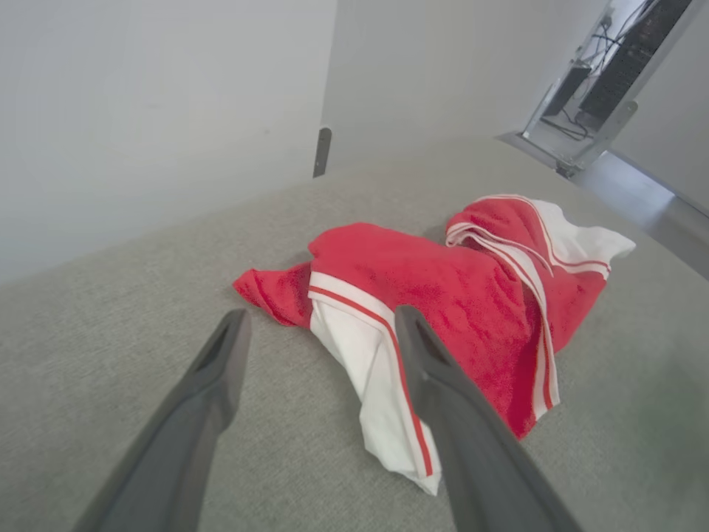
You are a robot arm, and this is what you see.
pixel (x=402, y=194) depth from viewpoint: 0.430 metres.
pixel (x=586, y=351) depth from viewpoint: 0.328 metres.
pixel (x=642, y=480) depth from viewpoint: 0.269 metres.
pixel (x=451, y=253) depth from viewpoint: 0.272 metres.
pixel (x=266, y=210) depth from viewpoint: 0.366 metres.
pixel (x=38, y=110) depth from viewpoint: 0.313 metres.
